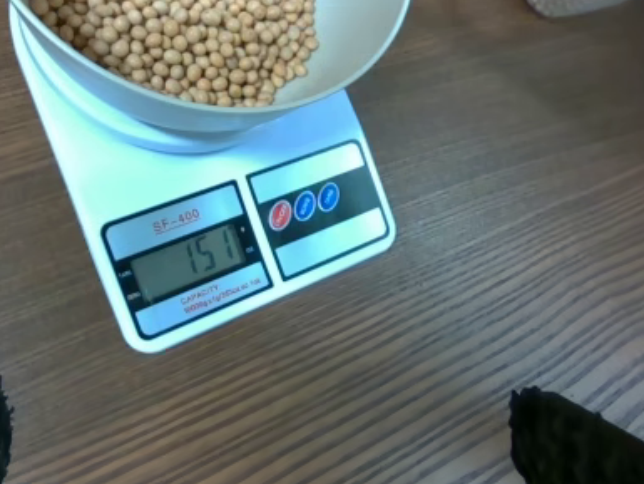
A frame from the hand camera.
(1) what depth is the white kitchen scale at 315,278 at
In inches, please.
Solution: Approximately 11.0 in
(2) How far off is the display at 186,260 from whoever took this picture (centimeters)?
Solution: Approximately 24.9 cm
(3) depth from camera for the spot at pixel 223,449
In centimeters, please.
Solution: Approximately 26.0 cm
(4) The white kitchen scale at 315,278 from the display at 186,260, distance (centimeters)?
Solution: Approximately 6.7 cm
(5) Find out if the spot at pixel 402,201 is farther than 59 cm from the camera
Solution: No
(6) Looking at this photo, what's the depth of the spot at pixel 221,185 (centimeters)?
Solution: Approximately 25.8 cm
